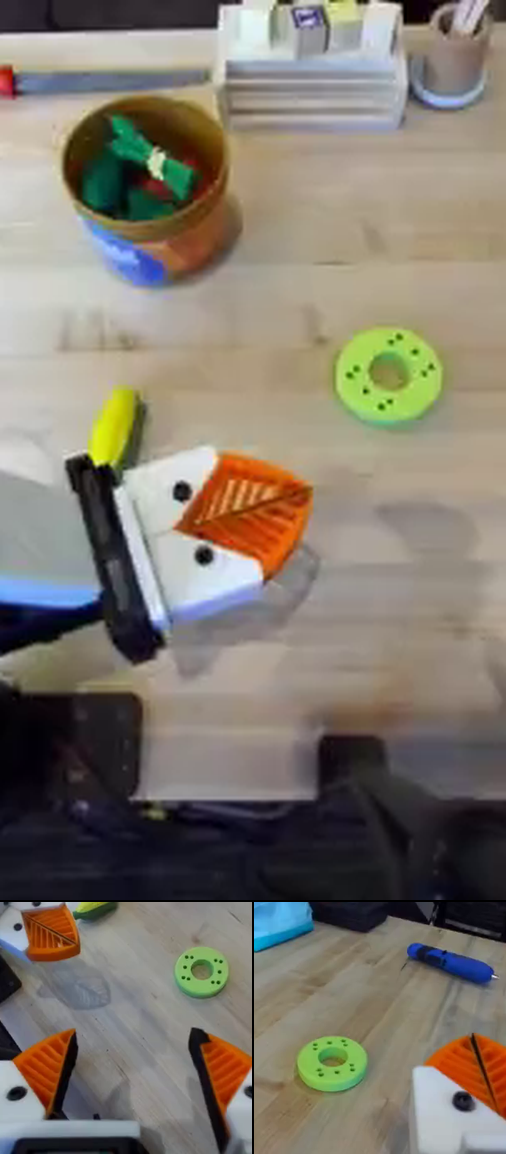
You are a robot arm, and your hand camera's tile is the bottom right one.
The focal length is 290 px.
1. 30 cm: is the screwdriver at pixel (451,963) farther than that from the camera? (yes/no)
Yes
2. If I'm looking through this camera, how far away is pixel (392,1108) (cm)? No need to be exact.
34 cm
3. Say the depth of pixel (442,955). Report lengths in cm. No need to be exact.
64 cm
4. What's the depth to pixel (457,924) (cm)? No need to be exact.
176 cm
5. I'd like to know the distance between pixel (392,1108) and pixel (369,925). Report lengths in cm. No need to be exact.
61 cm
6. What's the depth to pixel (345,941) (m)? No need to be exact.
0.75 m
